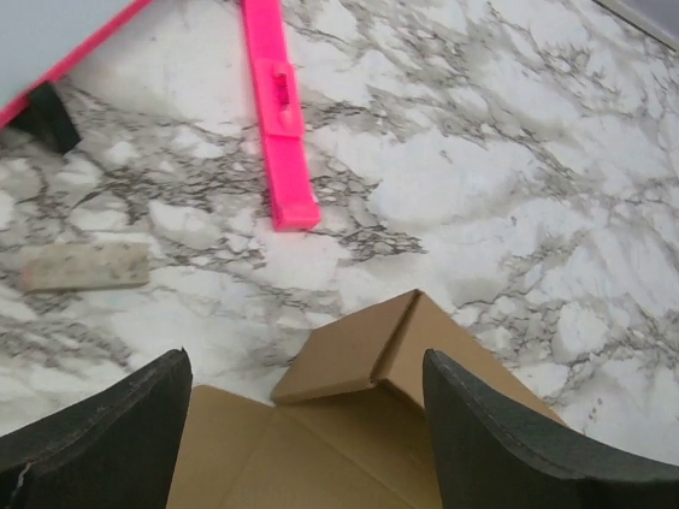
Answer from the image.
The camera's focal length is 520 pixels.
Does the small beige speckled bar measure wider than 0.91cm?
Yes.

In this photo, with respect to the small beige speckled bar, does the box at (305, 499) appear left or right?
right

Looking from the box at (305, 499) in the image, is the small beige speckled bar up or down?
up

